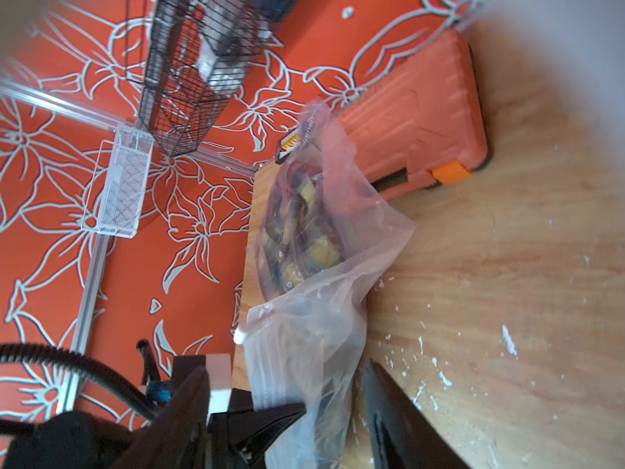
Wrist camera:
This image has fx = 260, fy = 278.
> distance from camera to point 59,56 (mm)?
Depth: 528 millimeters.
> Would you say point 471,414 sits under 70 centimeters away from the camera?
Yes.
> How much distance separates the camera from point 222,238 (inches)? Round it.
Estimated at 35 inches.
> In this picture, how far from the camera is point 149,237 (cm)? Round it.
About 76 centimeters from the camera.
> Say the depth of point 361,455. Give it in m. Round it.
The camera is 0.43 meters from point 361,455.
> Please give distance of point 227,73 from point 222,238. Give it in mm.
Estimated: 603 millimeters.
